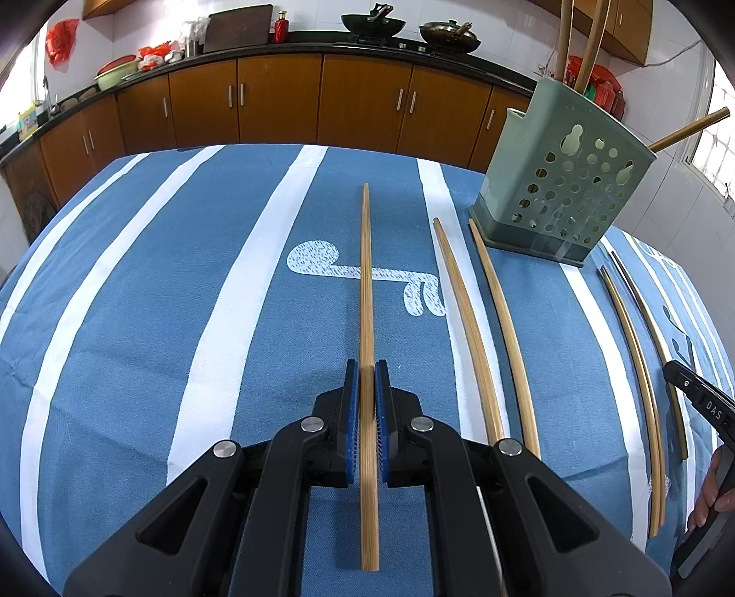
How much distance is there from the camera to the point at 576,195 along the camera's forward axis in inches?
6.52

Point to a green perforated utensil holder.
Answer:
[563, 184]

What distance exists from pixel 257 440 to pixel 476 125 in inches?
56.24

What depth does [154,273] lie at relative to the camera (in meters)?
0.149

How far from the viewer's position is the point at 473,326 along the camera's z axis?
0.505 feet

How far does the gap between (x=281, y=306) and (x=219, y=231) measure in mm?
86

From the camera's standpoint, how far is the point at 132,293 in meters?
0.136

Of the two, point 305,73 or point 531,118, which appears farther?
point 305,73

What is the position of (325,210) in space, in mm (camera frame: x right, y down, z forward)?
(-31, -68, 211)

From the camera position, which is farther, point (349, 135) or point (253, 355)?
point (349, 135)

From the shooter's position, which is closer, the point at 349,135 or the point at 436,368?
the point at 436,368

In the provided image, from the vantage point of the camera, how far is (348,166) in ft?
0.868

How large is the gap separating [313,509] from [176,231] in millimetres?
203

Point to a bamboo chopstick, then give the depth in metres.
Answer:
(366,285), 0.162 metres

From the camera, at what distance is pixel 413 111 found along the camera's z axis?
1055 mm

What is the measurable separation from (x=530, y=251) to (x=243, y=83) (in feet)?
4.304

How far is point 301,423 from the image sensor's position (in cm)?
7.7

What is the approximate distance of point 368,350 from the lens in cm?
13.5

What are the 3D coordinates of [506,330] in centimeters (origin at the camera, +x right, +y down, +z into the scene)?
(8.4, 2.0, 15.5)
